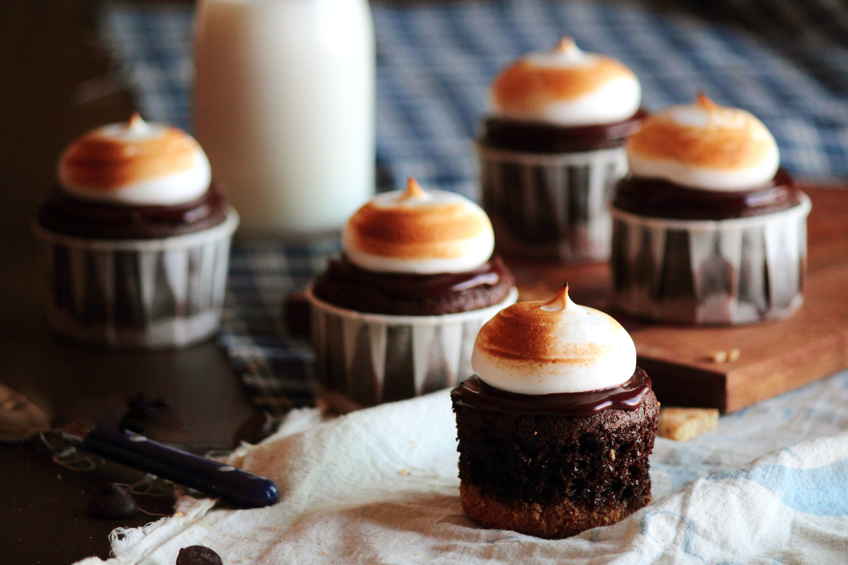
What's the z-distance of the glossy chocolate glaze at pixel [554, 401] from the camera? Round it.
43 cm
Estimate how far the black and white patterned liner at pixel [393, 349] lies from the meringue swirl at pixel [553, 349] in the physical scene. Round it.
10 cm
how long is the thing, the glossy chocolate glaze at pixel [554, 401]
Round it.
6 cm
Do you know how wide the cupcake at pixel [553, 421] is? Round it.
6 cm
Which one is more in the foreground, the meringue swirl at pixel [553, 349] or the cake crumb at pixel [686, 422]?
the meringue swirl
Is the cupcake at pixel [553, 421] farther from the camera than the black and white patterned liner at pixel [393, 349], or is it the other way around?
the black and white patterned liner
